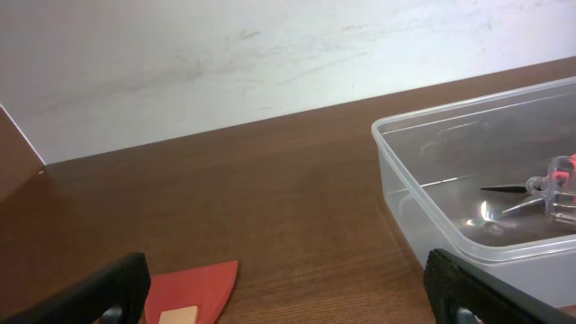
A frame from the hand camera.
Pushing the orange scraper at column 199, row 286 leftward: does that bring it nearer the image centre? No.
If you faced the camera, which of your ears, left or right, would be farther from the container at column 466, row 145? Right.
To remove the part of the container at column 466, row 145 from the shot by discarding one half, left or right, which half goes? Right.
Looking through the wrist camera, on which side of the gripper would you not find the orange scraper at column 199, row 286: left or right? Right.
